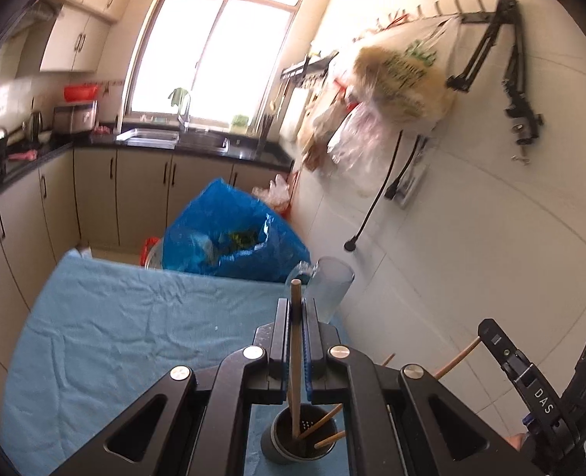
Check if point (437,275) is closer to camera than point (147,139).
yes

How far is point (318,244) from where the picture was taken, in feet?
3.1

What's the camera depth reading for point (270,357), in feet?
0.3

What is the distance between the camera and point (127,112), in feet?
4.5

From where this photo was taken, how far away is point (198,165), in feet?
4.1

